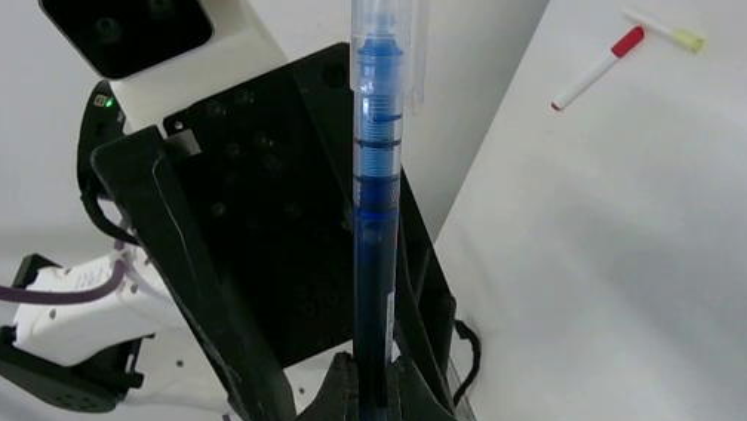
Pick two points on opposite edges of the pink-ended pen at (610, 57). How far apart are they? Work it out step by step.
Real size ≈ 12.3 cm
Edges: (553, 108), (642, 30)
Size in pixels = √((642 - 553)² + (108 - 30)²) = 118 px
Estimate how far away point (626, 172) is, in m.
0.51
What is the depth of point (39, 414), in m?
1.01
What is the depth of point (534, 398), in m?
0.55
